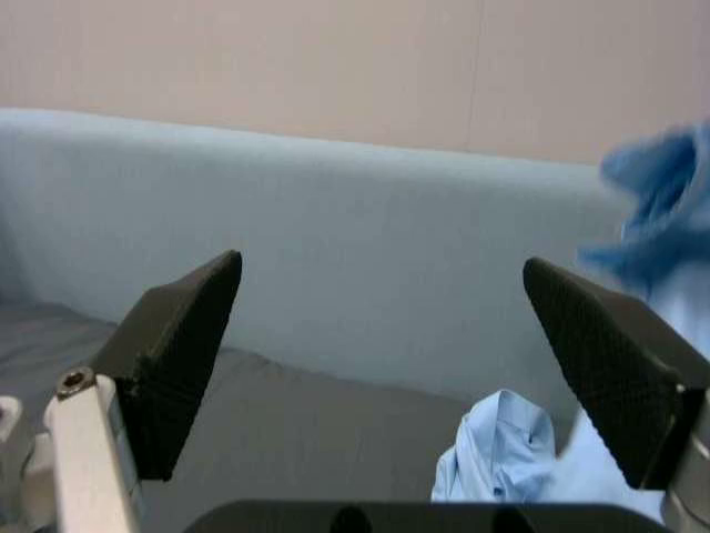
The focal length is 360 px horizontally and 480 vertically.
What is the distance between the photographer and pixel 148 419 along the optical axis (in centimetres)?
7.6

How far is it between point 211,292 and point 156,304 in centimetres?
1.4

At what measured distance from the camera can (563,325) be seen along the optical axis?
4.21 inches

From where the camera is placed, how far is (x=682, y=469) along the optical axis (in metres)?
0.075

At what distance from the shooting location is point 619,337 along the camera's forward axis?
0.085m

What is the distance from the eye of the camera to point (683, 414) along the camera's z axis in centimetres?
7.3

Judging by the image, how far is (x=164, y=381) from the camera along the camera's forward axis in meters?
0.081

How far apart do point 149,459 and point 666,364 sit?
0.113 metres

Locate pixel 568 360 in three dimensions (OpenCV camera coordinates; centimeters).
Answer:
(6.3, 2.0, 10.5)

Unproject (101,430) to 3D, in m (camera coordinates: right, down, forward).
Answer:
(-0.045, 0.022, 0.065)

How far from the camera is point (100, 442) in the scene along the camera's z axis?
0.063 metres

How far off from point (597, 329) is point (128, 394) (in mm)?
111

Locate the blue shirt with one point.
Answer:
(500, 455)

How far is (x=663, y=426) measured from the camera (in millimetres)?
75

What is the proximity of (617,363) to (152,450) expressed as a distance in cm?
10.9

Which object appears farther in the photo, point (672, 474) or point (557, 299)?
point (557, 299)

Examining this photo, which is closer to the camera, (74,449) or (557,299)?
(74,449)
